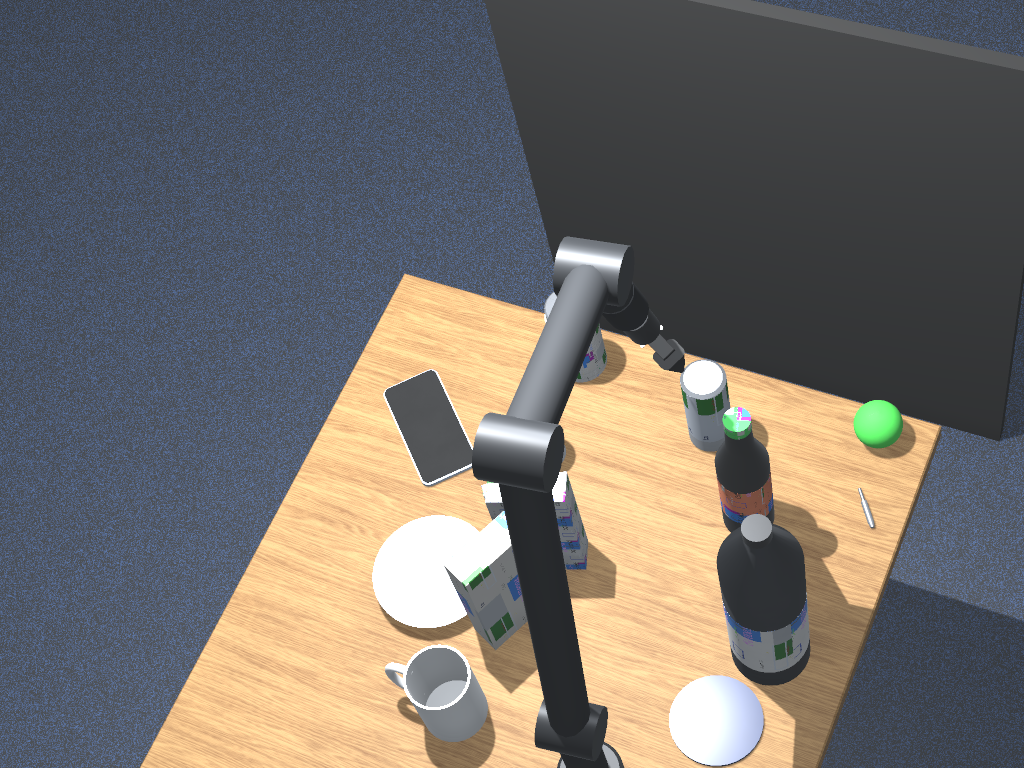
The range from the camera to the box at pixel (489, 583) is 1.9 m.
The camera is separated from the mug at pixel (440, 687) by 2.0 m.
Comparing the spot at pixel (198, 594) with the spot at pixel (981, 149), the object at greater depth is the spot at pixel (198, 594).
The range from the camera to the plate at pixel (421, 571) is 2.1 m.
Looking through the camera, the spot at pixel (20, 433) is about 3.1 m away.
Comparing the spot at pixel (804, 613) and the spot at pixel (420, 513), the more distant object is the spot at pixel (420, 513).
As far as I can tell, the spot at pixel (569, 551) is 2.0 m from the camera.
The plate at pixel (421, 571) and the box at pixel (489, 583) sit about 0.2 m from each other.
